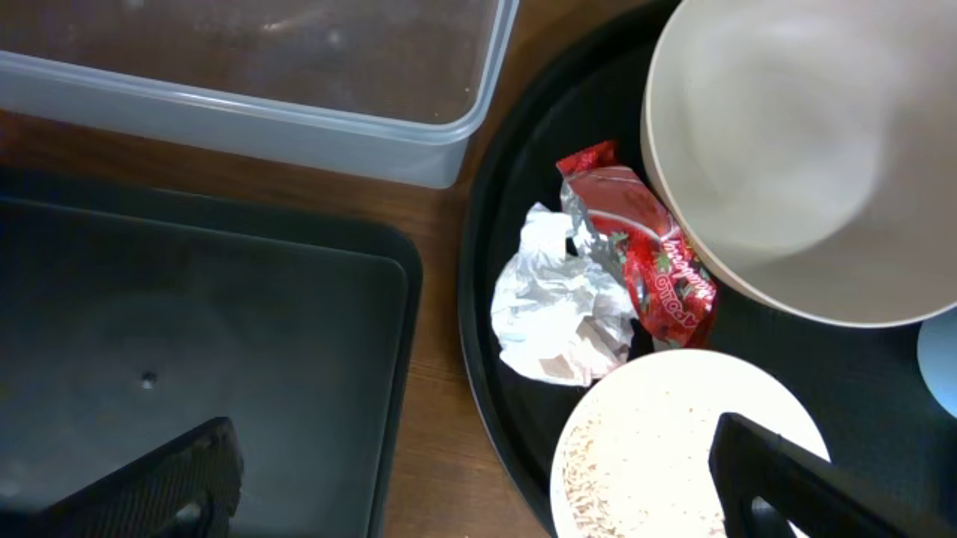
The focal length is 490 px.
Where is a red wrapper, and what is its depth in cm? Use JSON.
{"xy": [669, 283], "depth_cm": 24.0}
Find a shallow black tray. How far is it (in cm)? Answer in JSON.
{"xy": [845, 368], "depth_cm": 27.0}
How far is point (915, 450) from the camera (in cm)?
26.5
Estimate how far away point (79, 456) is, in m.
0.24
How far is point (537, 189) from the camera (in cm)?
27.8
